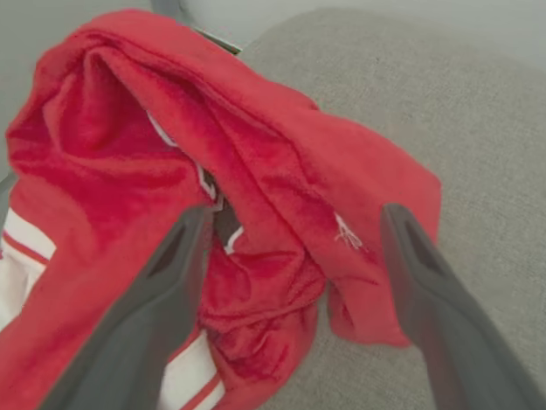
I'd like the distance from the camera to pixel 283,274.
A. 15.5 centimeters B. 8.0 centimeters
A
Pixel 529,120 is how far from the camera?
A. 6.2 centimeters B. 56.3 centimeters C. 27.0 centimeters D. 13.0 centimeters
C
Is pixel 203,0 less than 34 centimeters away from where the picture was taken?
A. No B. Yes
A
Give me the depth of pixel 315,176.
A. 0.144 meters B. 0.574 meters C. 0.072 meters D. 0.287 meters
A
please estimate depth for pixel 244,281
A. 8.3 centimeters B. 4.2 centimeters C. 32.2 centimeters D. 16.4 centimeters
D
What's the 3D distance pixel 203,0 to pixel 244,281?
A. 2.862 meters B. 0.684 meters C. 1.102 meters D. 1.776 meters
B
